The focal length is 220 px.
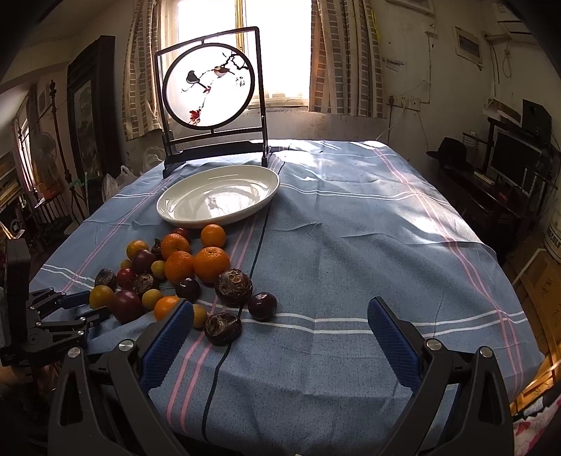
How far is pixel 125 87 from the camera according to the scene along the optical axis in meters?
0.837

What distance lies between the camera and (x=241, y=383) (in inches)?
5.69

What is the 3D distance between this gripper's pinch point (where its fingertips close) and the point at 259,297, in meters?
0.083

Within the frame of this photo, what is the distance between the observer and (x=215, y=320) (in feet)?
0.622

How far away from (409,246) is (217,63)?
0.698 m

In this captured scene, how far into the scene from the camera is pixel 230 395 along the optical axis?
136 millimetres

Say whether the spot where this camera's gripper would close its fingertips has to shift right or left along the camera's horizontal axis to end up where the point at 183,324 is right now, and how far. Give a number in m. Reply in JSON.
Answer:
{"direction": "left", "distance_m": 0.051}

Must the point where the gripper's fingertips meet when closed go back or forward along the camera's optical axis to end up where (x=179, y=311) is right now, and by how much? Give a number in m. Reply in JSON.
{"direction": "back", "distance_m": 0.035}

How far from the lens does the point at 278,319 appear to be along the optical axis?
0.207 meters

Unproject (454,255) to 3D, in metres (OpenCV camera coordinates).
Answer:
(0.257, 0.025, 0.246)

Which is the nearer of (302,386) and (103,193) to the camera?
(302,386)

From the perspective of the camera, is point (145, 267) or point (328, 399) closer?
point (328, 399)

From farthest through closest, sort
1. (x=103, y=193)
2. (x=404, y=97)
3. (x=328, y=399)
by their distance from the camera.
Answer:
(x=103, y=193) > (x=404, y=97) > (x=328, y=399)

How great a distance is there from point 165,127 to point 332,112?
32.56 inches

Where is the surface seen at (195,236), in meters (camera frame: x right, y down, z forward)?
(-0.144, -0.004, 0.340)

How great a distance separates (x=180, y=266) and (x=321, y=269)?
0.173 metres

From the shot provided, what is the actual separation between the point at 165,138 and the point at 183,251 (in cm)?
56.9

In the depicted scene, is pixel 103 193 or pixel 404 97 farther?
pixel 103 193

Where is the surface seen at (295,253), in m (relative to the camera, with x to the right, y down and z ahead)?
(0.018, 0.019, 0.292)

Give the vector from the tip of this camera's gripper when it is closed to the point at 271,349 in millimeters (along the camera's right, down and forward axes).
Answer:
(-10, 63, 47)

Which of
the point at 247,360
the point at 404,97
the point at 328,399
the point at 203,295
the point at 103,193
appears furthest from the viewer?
the point at 103,193

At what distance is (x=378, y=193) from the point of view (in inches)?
16.66

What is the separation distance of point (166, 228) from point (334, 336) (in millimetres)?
340

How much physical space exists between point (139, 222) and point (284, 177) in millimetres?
350

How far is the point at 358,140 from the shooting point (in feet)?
3.923

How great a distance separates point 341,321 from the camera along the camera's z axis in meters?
0.197

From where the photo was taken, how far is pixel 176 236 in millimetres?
280
